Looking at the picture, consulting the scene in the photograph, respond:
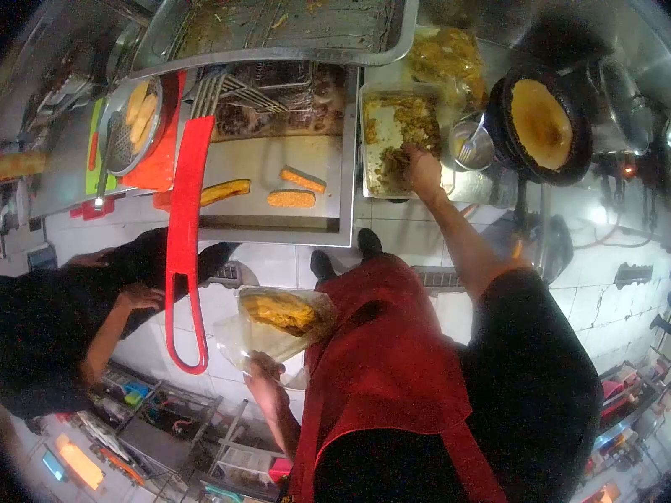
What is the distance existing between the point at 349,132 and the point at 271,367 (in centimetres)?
45.3

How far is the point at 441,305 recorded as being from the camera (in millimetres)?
1389

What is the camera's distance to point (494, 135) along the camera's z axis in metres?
0.515

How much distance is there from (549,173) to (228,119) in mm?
826

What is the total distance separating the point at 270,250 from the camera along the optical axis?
1478 millimetres

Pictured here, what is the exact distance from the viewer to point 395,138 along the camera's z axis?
63.3 cm

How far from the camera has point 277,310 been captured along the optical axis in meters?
0.500

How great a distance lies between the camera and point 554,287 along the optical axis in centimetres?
137.2

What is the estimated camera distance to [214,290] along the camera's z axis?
1.475m

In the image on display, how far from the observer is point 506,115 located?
0.452 meters

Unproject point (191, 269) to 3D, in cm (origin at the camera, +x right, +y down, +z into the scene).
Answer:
(-11.4, 1.4, 18.1)

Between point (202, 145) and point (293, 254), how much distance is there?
4.139 feet

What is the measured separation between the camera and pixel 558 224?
0.810 meters

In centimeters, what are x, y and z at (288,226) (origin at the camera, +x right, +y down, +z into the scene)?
(-10.2, -5.5, 55.8)

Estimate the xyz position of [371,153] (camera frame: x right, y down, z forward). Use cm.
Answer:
(9.5, -26.2, 65.5)
